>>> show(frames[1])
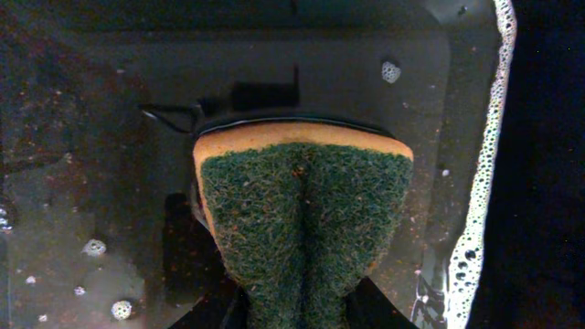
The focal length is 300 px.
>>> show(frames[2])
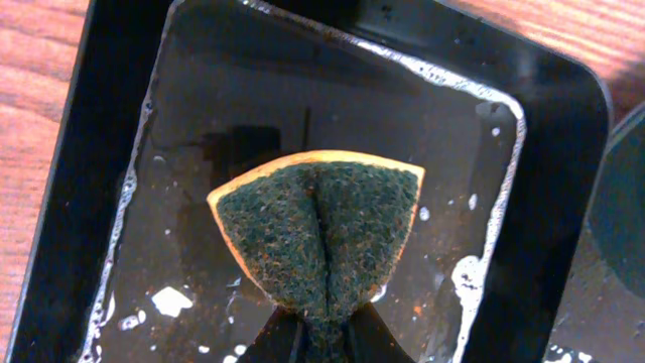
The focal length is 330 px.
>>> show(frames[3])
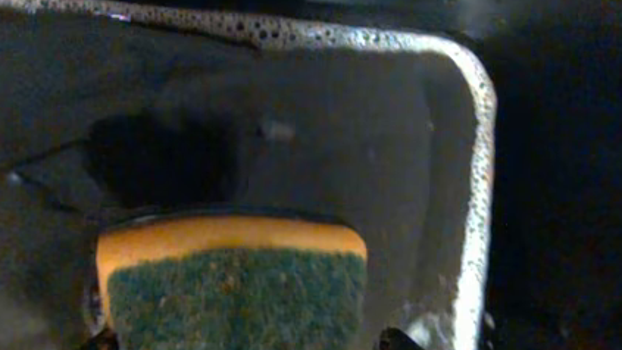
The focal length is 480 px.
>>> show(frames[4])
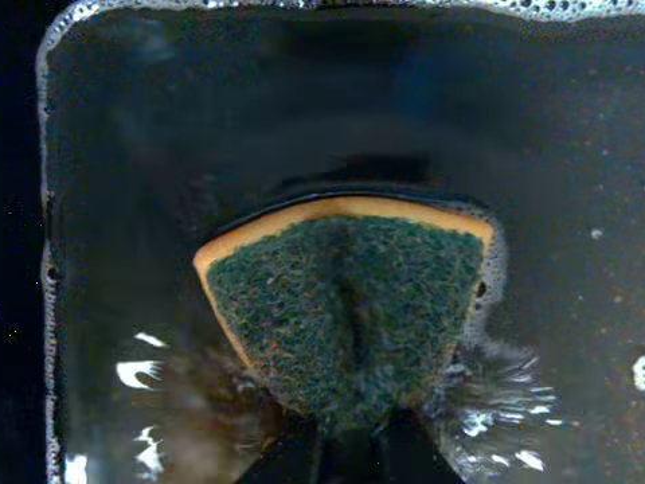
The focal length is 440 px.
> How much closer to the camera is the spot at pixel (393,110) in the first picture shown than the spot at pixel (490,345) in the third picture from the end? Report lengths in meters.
0.068
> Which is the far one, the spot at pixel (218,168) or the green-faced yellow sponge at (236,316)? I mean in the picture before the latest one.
spot at pixel (218,168)
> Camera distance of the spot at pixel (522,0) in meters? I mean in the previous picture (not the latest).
0.105
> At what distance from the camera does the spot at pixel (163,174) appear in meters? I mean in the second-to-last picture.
0.108
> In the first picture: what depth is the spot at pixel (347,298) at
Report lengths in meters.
0.071
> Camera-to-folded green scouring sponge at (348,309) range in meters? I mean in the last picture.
0.075
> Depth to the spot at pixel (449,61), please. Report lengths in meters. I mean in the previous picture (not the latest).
0.128
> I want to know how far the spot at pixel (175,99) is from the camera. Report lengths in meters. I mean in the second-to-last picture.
0.108
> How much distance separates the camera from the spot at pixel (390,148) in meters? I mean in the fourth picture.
0.090
